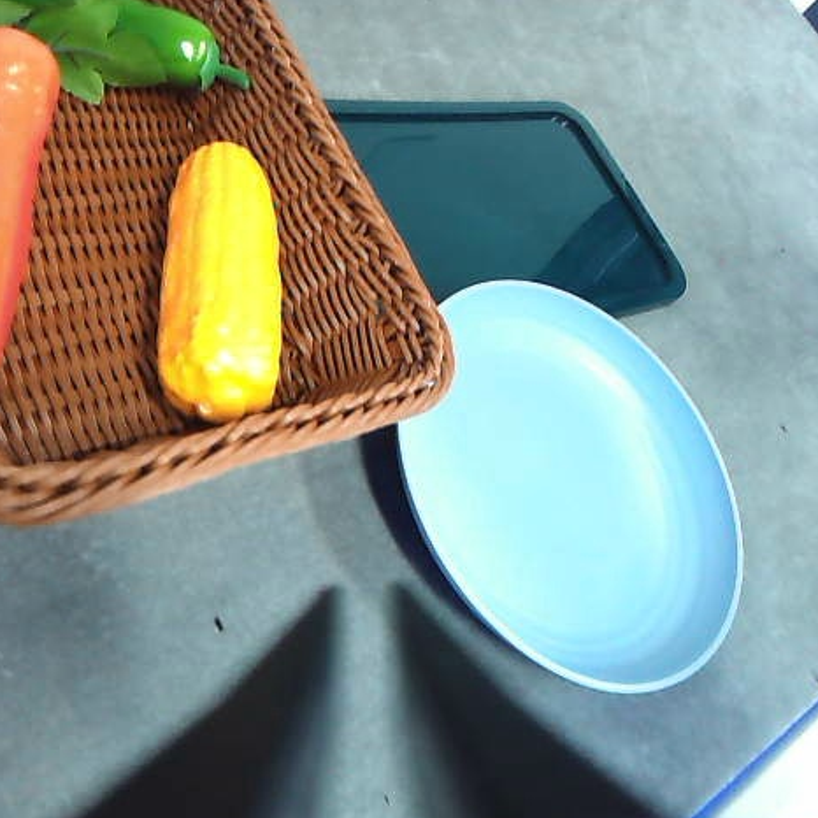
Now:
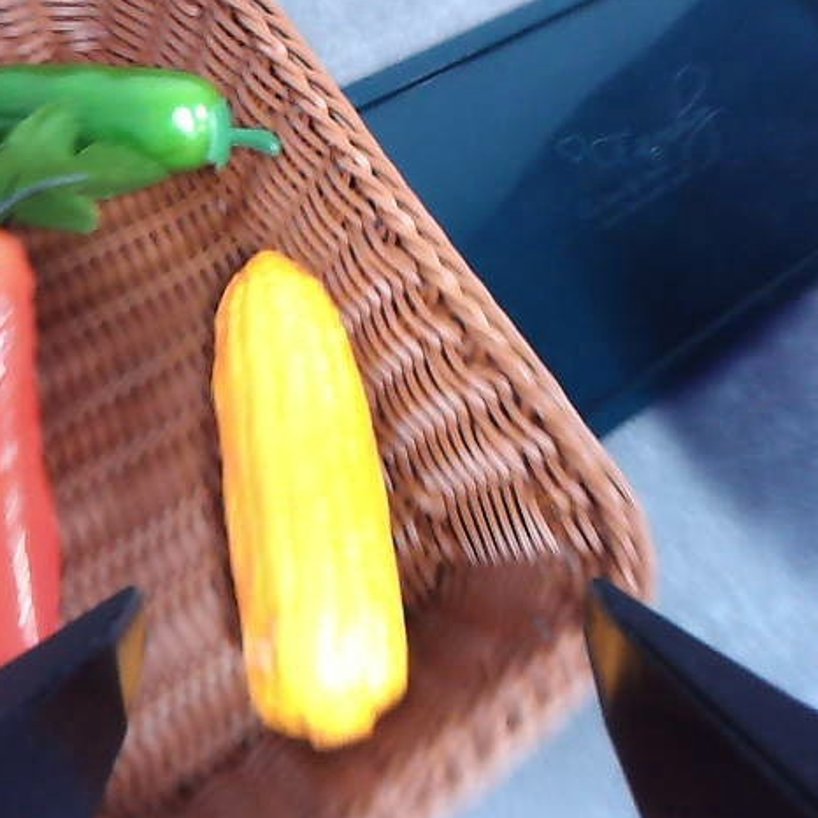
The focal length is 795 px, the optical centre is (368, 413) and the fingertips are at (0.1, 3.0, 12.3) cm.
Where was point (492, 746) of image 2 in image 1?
[327, 419]
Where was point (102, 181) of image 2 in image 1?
[120, 66]
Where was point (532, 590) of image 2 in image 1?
[368, 381]
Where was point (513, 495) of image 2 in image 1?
[366, 328]
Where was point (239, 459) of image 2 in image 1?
[185, 231]
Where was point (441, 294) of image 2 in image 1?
[343, 184]
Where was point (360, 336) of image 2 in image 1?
[280, 214]
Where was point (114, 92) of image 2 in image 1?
[147, 10]
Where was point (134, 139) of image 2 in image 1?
[153, 41]
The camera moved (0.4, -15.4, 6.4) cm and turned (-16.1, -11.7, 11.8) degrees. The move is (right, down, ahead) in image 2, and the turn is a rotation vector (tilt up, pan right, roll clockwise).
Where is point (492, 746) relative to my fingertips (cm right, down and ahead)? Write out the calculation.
In image 1: (327, 419)
Lens distortion: small
With the camera's turn undone = (327, 419) rotated by (16.1, 11.7, -11.8) degrees = (470, 181)
Shift in y = 181 − 746 = -565 px
Pixels from centre = 181 − 413 = -232 px
Depth = (focal length × move down − pixels from centre × move ahead) / shift = (795 × (-15.4) − (-232) × 6.4) / (-565) = (-12243 − (-1484.8)) / (-565) = -10758.2 / (-565) = 19.0 cm
Right of the camera = (x − centre x) × depth / focal length = (492 − 368) × 19.0 / 795 = 3.0 cm
Down from the camera = (y − centre y) × depth / focal length = (746 − 413) × 19.0 / 795 = 8.0 cm
From the fingertips = (right, down, depth) − fingertips = (3.0, 8.0, 19.0) − (0.1, 3.0, 12.3) = (2.9, 5.0, 6.7) cm
Between the fingers? no
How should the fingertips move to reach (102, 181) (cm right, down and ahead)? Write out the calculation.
In image 1: (120, 66)
Lens distortion: small
With the camera's turn undone = (120, 66) rotated by (16.1, 11.7, -11.8) degrees = (166, -161)
Shift in y = -161 − 181 = -342 px
Pixels from centre = -161 − 413 = -574 px
Depth = (focal length × move down − pixels from centre × move ahead) / shift = (795 × (-15.4) − (-574) × 6.4) / (-342) = (-12243 − (-3673.6)) / (-342) = -8569.4 / (-342) = 25.1 cm
Right of the camera = (x − centre x) × depth / focal length = (102 − 368) × 25.1 / 795 = -8.4 cm
Down from the camera = (y − centre y) × depth / focal length = (181 − 413) × 25.1 / 795 = -7.3 cm
From the fingertips = (right, down, depth) − fingertips = (-8.4, -7.3, 25.1) − (0.1, 3.0, 12.3) = (-8.5, -10.3, 12.8) cm
Between the fingers? no
